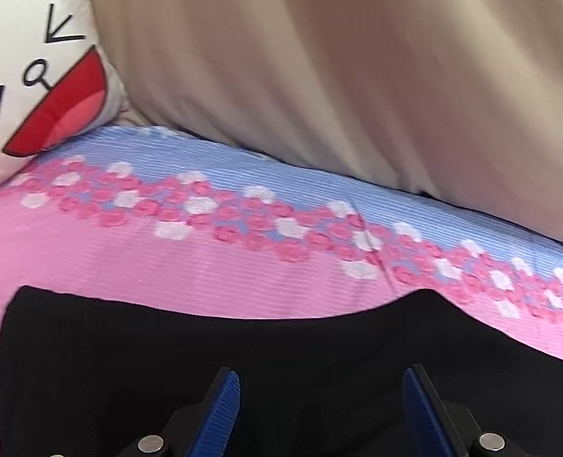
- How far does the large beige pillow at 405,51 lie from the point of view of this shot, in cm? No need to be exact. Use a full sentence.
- In camera coordinates, the large beige pillow at 405,51 has a depth of 32 centimetres.
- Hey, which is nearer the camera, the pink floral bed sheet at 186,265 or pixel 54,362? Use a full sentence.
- Looking at the pink floral bed sheet at 186,265 and pixel 54,362, what sits nearer the lens is pixel 54,362.
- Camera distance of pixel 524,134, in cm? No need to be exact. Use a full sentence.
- In camera coordinates, pixel 524,134 has a depth of 33 centimetres.
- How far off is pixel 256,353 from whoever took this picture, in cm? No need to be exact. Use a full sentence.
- The distance from the camera to pixel 256,353 is 24 centimetres.
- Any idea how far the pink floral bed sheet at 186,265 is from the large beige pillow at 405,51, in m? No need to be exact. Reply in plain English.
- Straight-line distance, the pink floral bed sheet at 186,265 to the large beige pillow at 405,51: 0.31 metres.
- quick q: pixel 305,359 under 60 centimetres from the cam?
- yes
